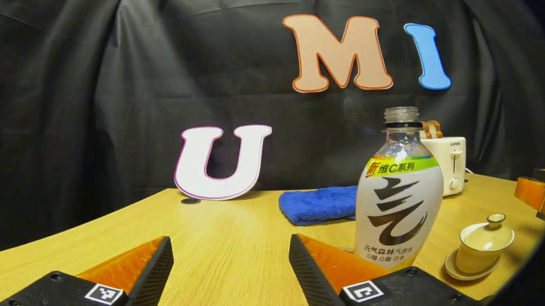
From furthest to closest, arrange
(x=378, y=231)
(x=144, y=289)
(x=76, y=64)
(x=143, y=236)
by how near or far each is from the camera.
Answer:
(x=76, y=64) → (x=143, y=236) → (x=378, y=231) → (x=144, y=289)

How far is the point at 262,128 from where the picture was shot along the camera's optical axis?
717 mm

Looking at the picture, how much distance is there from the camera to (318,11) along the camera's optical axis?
66.7 cm

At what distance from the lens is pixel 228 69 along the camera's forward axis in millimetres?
703

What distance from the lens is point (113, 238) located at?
1.011 feet

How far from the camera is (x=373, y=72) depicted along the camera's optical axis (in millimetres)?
658

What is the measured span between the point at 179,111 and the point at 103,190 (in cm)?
43.9

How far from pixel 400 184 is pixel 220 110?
67.7 cm

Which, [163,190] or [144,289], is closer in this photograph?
[144,289]

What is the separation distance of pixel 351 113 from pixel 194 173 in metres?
0.543

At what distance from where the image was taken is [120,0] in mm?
594

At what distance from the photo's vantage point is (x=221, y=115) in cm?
72.5

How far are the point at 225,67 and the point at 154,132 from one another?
1.152 feet

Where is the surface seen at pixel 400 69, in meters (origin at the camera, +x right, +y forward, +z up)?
(0.457, 0.648, 0.308)

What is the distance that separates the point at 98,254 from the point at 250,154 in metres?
0.532

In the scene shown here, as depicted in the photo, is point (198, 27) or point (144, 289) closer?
point (144, 289)

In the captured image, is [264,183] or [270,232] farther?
[264,183]

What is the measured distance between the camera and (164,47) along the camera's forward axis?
684 millimetres

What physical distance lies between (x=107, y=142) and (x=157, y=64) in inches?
14.73

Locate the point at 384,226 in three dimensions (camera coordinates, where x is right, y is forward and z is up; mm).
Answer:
(74, 127, -53)

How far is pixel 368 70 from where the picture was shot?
660 millimetres

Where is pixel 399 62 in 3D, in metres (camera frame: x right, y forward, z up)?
(0.460, 0.645, 0.337)

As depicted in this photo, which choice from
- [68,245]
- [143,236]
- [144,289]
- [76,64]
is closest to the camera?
[144,289]
